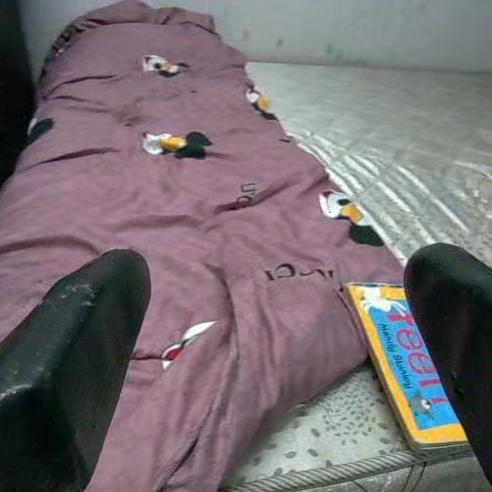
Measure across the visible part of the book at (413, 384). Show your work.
Physical span ~ 16.2 cm
Edge pixels: (370, 283), (440, 448)
Span in the image = sqrt((440 - 370)**2 + (448 - 283)**2) = 179 px
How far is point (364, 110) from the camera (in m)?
1.046
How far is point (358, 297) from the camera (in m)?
0.408
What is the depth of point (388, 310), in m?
0.405
